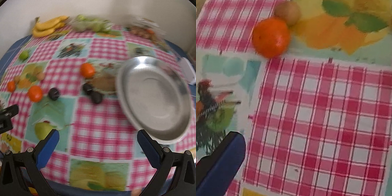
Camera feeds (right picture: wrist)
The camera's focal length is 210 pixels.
the spot at pixel (241, 44) z distance from camera (centimeters): 22
deeper object, the spot at pixel (339, 137) vs the spot at pixel (229, 45): spot at pixel (229, 45)
straight-line distance the spot at pixel (248, 128) to the spot at pixel (220, 179) (centimeters): 11
closer one (the spot at pixel (220, 179), the spot at pixel (248, 128)): spot at pixel (220, 179)
